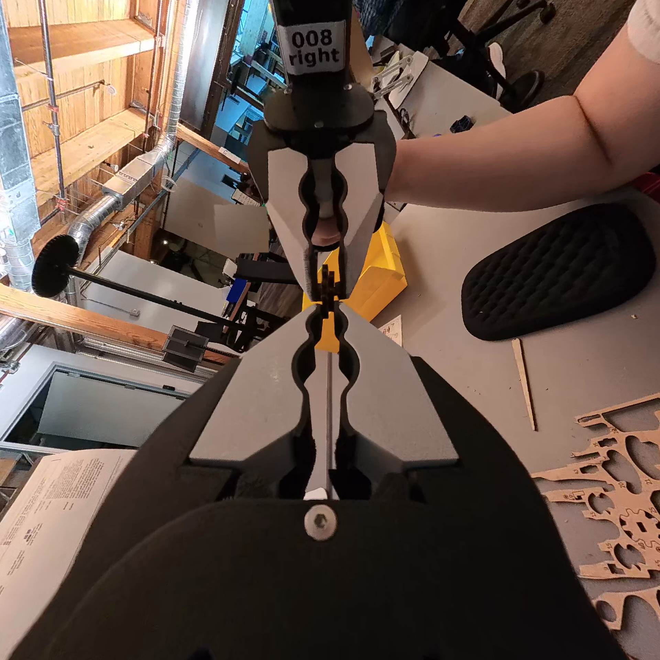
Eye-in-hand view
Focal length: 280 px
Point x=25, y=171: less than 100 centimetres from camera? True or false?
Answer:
false
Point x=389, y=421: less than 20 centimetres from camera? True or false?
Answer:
true
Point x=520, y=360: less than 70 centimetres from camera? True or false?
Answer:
true
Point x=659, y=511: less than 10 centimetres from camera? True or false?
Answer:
false
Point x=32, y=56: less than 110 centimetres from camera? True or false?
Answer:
false
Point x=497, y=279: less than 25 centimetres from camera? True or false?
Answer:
false
